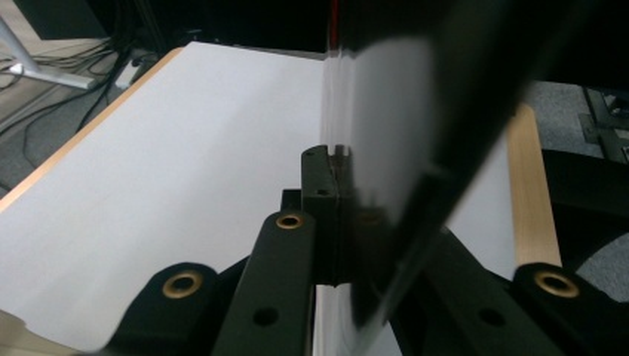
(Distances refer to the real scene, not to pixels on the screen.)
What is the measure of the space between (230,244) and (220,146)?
136mm

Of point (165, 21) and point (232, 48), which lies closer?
point (232, 48)

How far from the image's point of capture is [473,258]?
0.216 ft

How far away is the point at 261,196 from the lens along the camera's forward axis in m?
0.342

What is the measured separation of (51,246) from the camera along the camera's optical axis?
30.9 cm

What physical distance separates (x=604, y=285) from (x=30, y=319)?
1303mm

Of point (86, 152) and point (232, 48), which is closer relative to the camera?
point (86, 152)

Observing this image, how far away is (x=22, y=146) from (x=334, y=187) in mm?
1769

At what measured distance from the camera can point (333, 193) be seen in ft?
0.297

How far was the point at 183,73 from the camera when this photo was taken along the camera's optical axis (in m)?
0.492

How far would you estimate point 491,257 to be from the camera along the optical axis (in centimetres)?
29.3

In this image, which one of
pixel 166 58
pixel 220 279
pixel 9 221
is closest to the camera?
pixel 220 279

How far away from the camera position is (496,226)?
313mm

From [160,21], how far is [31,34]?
3.198 feet

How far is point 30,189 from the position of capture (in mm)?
354

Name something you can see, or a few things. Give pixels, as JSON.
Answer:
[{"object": "glossy magazine", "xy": [384, 111]}]

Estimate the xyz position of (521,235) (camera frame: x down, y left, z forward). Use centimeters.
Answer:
(5.6, -20.3, 31.3)

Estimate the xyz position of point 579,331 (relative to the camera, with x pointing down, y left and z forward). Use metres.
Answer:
(0.024, -0.042, 0.051)
